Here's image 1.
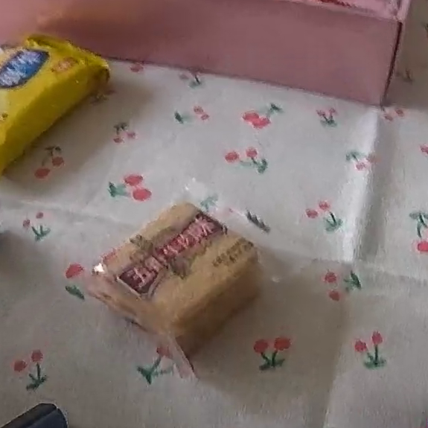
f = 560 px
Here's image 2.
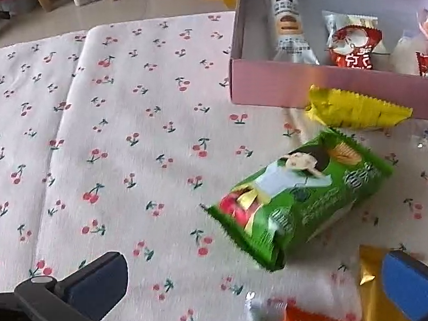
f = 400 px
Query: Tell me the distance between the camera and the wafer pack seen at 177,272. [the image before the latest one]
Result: 15.6 centimetres
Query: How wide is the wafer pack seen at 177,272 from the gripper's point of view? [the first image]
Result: 3.9 centimetres
